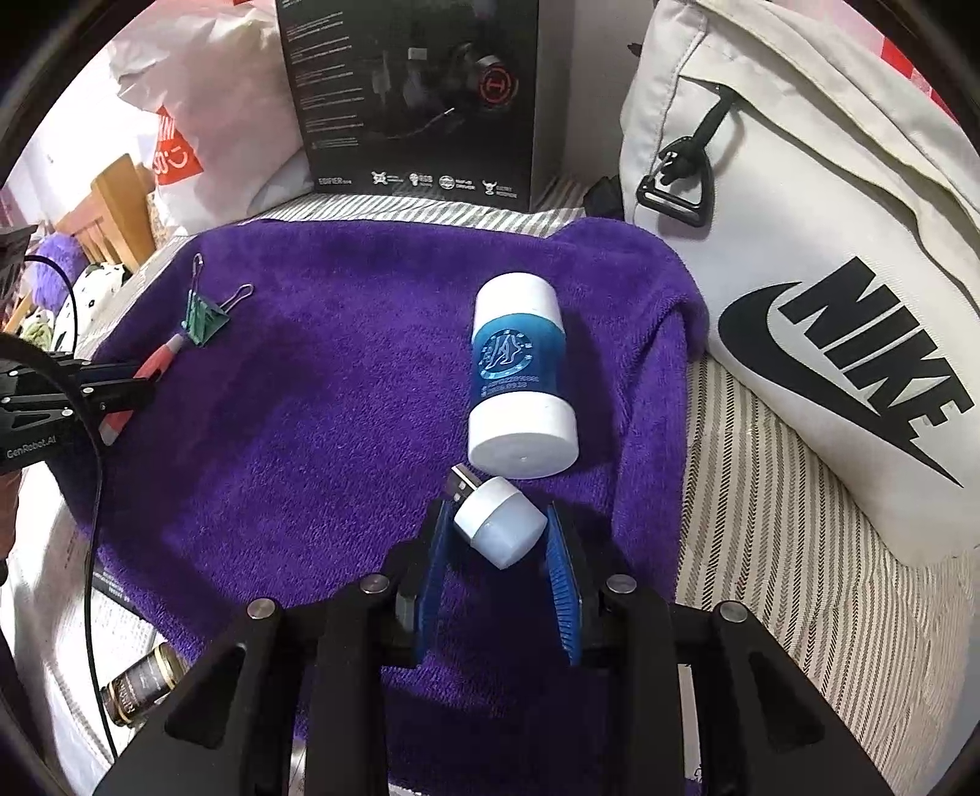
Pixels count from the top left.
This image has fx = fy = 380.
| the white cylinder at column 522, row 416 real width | 3 cm |
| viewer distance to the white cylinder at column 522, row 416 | 11 cm |
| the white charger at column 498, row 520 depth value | 11 cm |
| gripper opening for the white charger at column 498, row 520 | 2 cm |
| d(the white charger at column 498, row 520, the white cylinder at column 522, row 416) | 3 cm |
